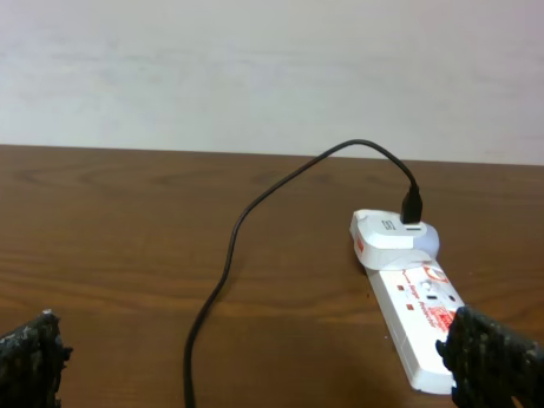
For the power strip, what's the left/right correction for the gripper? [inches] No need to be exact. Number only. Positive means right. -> 5
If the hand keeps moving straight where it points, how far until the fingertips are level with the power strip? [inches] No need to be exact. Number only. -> 7
